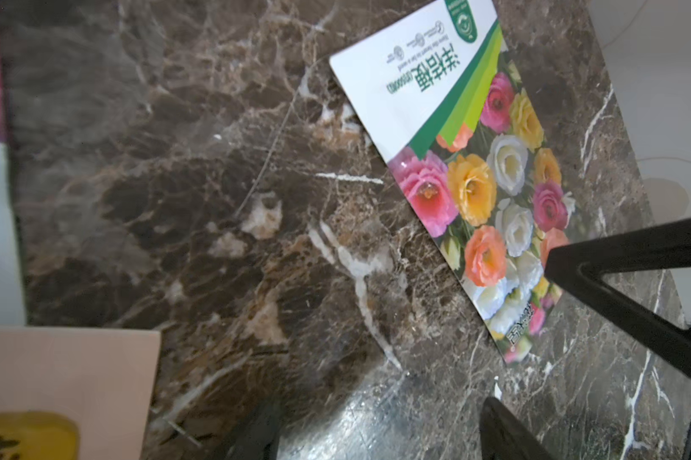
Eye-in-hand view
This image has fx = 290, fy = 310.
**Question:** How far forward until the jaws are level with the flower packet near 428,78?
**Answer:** Around 102 mm forward.

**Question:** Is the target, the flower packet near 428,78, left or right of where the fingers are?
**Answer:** Hmm, right.

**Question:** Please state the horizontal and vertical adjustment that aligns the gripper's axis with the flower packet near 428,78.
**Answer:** It's 26 mm right and 96 mm up in the gripper's frame.

